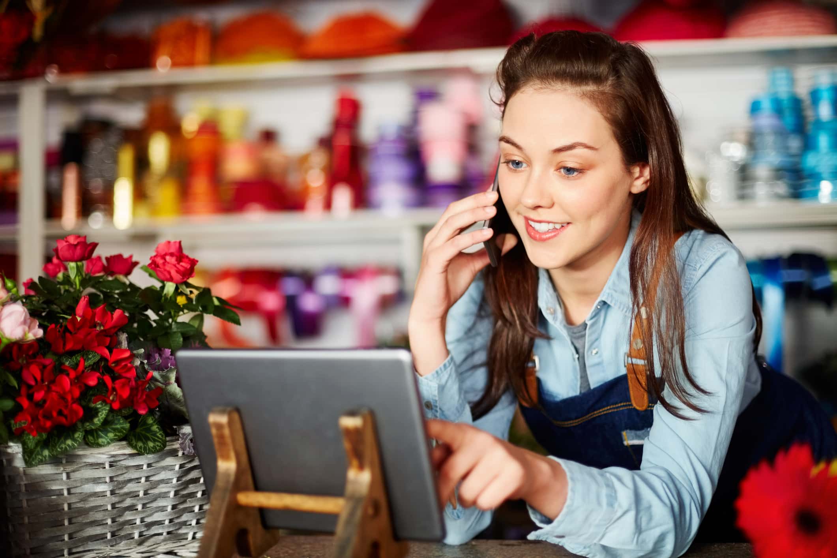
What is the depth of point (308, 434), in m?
0.619
